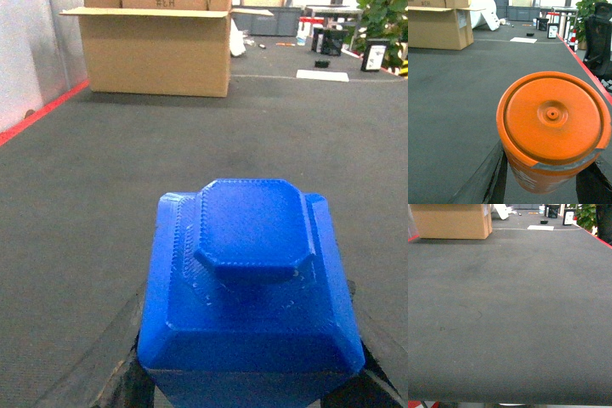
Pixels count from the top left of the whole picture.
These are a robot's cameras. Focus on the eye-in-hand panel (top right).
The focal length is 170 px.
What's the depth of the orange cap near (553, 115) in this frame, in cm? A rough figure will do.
6cm.

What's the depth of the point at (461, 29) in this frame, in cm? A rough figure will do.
117cm.

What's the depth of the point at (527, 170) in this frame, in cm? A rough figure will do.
7cm.

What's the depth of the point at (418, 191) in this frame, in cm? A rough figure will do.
33cm.

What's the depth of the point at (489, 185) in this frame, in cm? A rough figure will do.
7cm.

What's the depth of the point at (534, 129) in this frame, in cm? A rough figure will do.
6cm.

